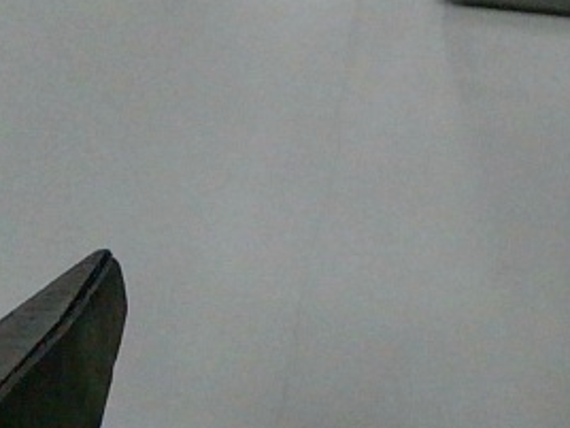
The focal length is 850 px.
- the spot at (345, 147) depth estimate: 66.0 centimetres
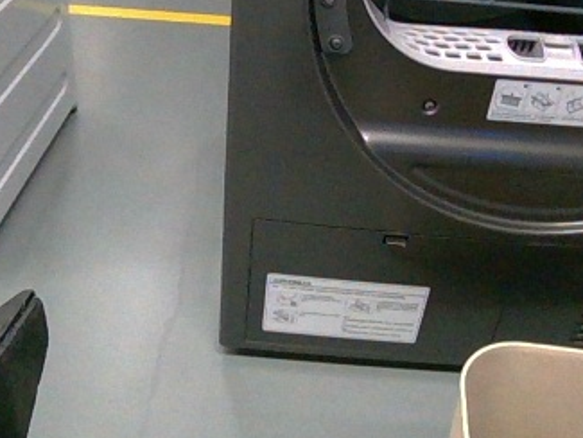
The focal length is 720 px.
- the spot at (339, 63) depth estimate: 63.1 centimetres
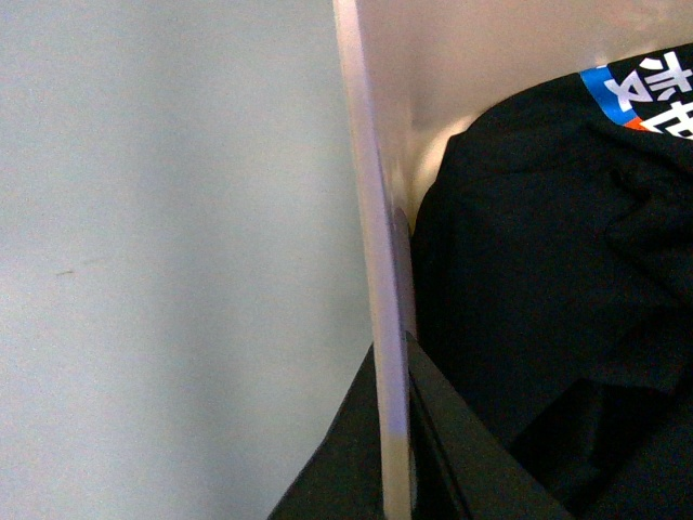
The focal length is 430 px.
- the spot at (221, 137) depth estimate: 32.2 centimetres
